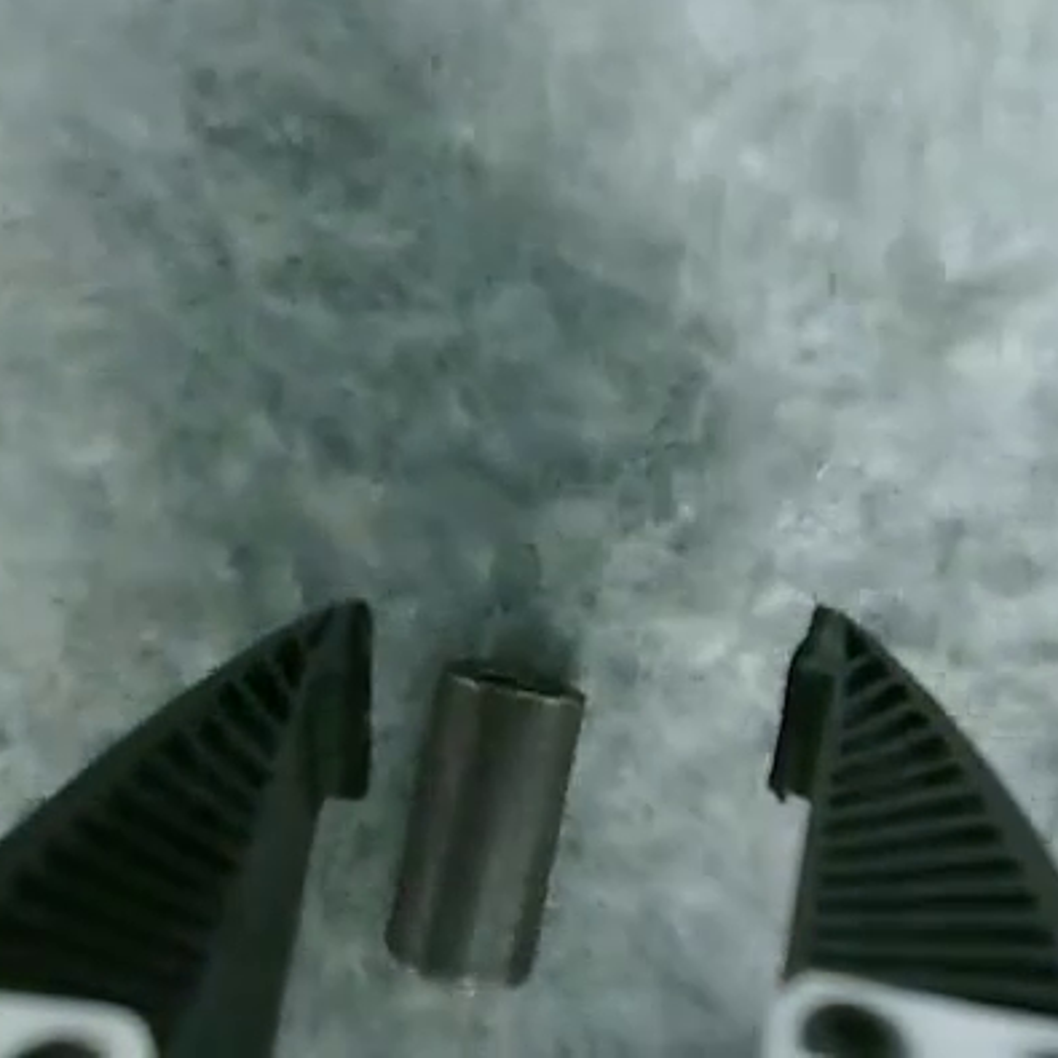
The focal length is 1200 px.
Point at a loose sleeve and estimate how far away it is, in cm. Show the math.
Location: (488, 826)
Edge pixels: (453, 981), (514, 671)
Size in pixels = √((514 − 453)² + (981 − 671)²) = 316 px
True size ≈ 3.5 cm
Distance = focal length × true size ÷ size in pixels = 1200 × 3.5 ÷ 316 = 13.3 cm
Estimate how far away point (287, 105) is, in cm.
16.6
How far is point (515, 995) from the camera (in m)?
0.150
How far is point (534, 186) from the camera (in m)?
0.159
